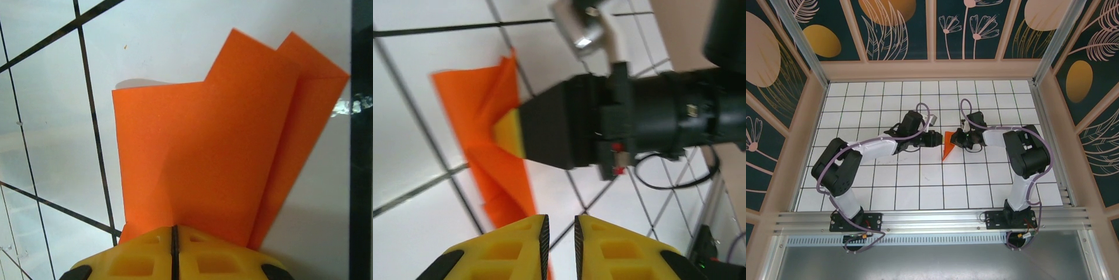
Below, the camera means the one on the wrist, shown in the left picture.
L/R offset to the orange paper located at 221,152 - Right: 0.013 meters.
